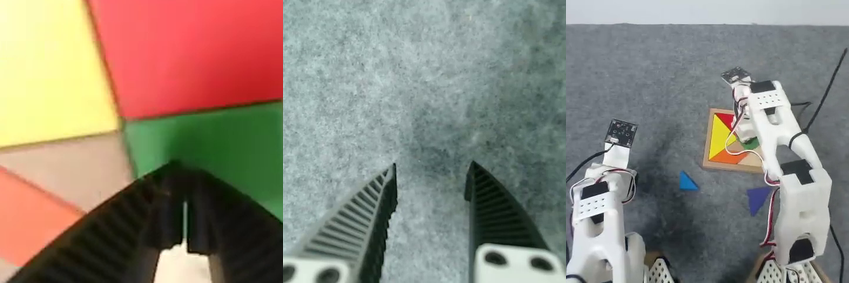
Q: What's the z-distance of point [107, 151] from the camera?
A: 128 millimetres
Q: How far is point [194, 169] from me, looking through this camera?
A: 126 millimetres
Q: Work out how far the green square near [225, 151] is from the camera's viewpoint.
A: 123 millimetres
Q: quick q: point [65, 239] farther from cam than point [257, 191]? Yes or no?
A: no
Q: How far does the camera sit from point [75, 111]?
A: 123 millimetres
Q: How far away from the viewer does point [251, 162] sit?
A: 124 millimetres
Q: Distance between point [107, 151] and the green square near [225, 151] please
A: 28 millimetres
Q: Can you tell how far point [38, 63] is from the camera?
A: 118 millimetres
